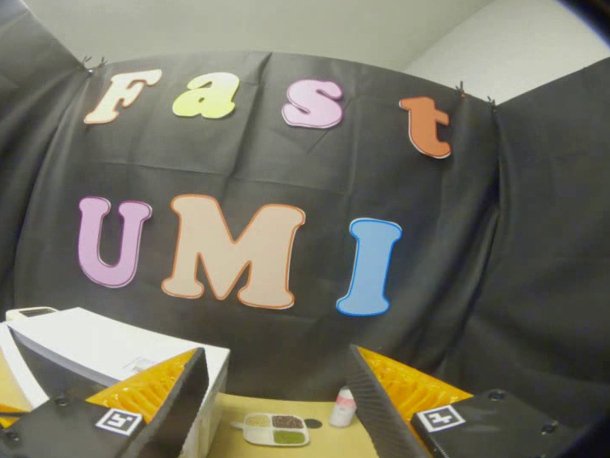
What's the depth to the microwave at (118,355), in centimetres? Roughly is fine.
The microwave at (118,355) sits about 35 centimetres away.
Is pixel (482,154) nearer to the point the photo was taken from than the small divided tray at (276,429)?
No.
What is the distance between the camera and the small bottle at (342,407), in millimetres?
Its depth is about 558 millimetres.
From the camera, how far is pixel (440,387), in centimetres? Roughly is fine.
About 9 centimetres.
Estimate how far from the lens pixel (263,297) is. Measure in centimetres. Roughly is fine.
The camera is 70 centimetres from pixel (263,297).
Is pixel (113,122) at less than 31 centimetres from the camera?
No.
